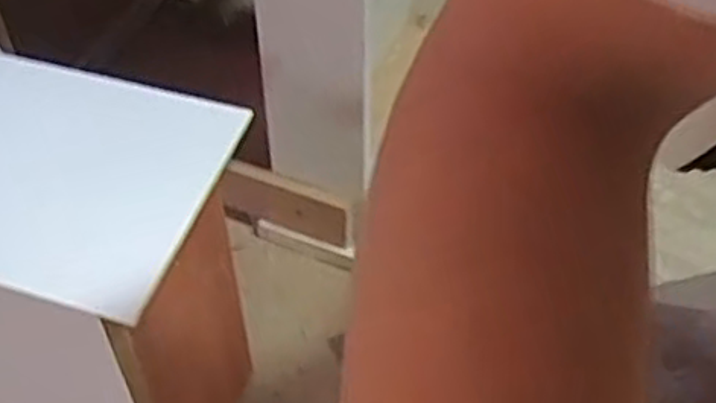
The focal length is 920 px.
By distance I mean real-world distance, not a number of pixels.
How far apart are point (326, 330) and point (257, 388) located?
0.386 feet

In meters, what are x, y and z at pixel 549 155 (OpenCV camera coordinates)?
(0.047, -0.011, 0.230)

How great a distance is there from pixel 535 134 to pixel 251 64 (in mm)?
1621

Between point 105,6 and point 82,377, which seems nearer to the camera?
point 82,377

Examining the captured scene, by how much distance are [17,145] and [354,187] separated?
16.76 inches

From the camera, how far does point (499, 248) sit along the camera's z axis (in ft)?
0.735

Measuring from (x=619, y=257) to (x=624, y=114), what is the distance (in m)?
0.038

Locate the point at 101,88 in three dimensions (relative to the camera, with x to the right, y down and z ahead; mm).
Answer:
(-217, -95, 761)

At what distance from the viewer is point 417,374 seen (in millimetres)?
216

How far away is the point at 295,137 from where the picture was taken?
1027 millimetres

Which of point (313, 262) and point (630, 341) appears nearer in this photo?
point (630, 341)

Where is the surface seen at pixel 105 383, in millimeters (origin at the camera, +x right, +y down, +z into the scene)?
(-207, 150, 739)

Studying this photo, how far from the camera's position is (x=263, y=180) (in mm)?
1110

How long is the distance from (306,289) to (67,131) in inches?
17.58

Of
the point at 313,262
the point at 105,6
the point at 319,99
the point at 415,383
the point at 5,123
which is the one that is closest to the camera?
the point at 415,383

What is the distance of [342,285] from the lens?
3.655 ft

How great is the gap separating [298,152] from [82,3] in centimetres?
69.5

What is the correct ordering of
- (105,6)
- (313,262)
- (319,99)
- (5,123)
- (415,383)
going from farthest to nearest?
(105,6) > (313,262) > (319,99) > (5,123) > (415,383)

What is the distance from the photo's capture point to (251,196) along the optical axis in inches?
44.37

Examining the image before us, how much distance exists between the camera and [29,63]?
781 millimetres

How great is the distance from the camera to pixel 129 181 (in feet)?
2.388

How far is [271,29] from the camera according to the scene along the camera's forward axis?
93.8 centimetres
